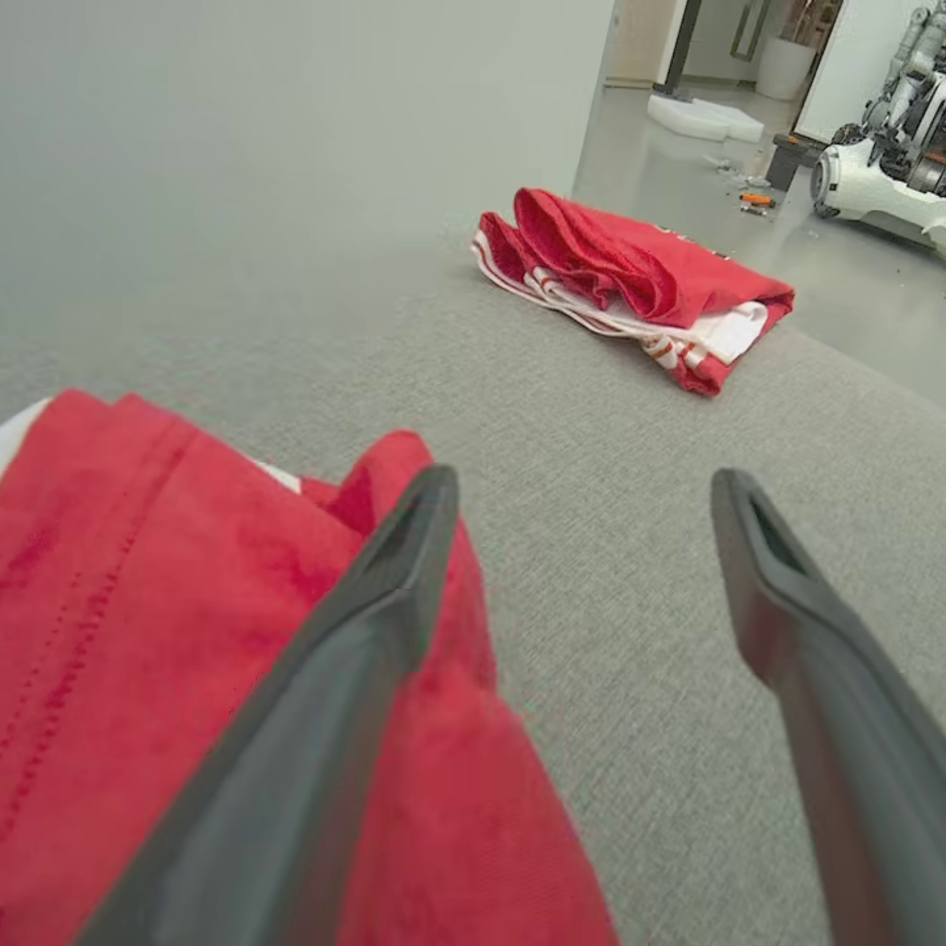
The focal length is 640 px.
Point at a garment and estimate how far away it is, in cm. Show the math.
Position in the image: (595, 264)
Opposite edges: (480, 218), (752, 344)
Apparent span = √((752 − 480)² + (344 − 218)²) = 300 px
Physical span ≈ 19.4 cm
Depth = focal length × physical span / apparent span = 640 × 19.4 / 300 = 41.4 cm
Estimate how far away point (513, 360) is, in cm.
33.8
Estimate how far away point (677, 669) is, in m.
0.212
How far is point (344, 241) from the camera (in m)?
0.767
